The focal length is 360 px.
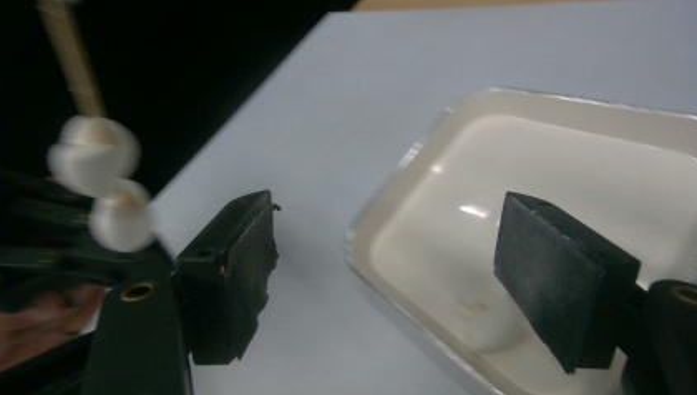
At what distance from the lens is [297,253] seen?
0.27m

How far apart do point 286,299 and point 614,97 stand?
23.9 cm

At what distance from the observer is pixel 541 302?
8.3 cm

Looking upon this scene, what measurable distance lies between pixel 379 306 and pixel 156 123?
92.5cm

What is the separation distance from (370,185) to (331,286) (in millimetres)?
81

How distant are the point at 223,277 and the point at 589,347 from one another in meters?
0.07

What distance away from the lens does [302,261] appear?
0.26 m

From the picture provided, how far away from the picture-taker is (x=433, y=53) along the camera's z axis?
323 mm

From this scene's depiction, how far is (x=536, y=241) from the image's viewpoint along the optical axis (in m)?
0.09

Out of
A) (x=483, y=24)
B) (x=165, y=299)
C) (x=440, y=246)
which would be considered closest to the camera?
(x=165, y=299)

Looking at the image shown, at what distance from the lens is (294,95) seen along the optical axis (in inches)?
16.72

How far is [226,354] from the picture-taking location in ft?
0.23

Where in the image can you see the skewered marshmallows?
(92, 156)

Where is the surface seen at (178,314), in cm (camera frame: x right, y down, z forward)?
(-2.9, 2.0, 6.1)

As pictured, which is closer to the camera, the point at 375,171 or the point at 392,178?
the point at 392,178

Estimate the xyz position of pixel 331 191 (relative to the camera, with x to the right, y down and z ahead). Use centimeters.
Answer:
(-1.4, -0.5, 29.1)

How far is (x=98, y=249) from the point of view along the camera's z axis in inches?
6.22

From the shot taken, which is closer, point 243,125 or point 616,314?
point 616,314
